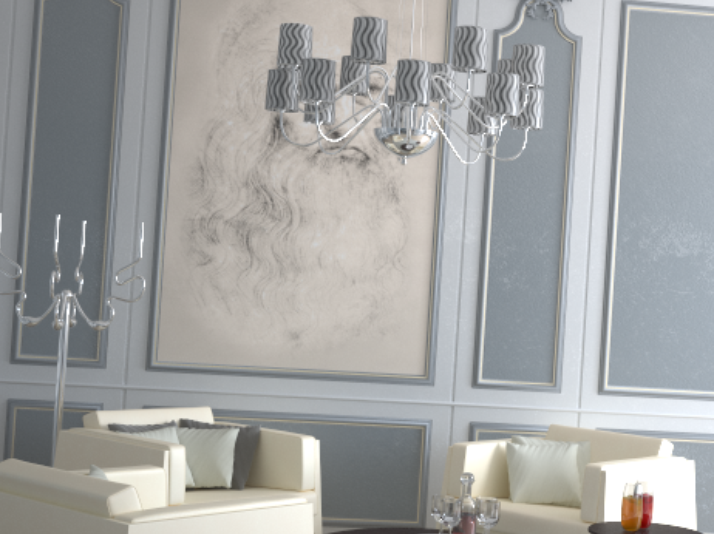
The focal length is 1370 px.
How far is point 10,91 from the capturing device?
20.5 feet

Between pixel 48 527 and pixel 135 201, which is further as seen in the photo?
pixel 135 201

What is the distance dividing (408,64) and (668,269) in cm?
236

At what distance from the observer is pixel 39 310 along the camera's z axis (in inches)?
246

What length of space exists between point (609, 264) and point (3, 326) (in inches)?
108

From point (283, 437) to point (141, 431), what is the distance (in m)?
0.56

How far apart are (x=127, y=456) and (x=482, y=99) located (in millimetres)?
1891

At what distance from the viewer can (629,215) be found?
20.6 feet

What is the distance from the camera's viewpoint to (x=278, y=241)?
626cm

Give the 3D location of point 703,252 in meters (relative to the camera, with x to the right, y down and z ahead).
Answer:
(1.62, -0.07, 6.29)

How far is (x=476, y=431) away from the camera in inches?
247

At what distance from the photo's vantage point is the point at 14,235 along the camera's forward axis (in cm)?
625

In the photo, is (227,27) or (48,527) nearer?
(48,527)

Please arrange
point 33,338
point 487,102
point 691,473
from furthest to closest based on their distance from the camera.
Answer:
1. point 33,338
2. point 691,473
3. point 487,102

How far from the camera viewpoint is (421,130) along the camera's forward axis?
4.81 m

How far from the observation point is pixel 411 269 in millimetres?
6272

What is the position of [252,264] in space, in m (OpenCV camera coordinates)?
(-0.47, -0.01, 6.26)

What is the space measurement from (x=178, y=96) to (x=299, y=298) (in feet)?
3.47

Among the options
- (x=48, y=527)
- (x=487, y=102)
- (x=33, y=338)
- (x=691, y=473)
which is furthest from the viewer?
(x=33, y=338)

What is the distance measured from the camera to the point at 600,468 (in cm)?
514

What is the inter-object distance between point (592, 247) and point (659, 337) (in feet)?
1.71

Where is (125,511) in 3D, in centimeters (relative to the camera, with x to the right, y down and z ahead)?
(-61, 65, 373)

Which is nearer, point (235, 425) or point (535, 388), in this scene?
point (235, 425)
